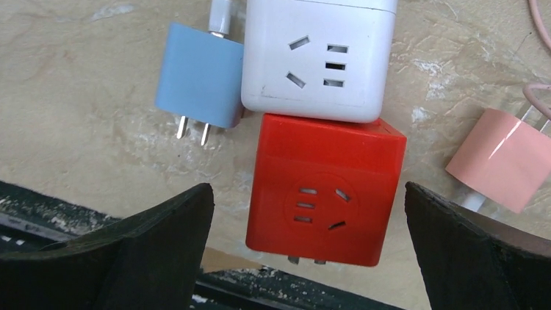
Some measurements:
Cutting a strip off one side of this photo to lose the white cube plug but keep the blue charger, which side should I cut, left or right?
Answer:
right
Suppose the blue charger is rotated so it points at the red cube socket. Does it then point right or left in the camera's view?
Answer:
right
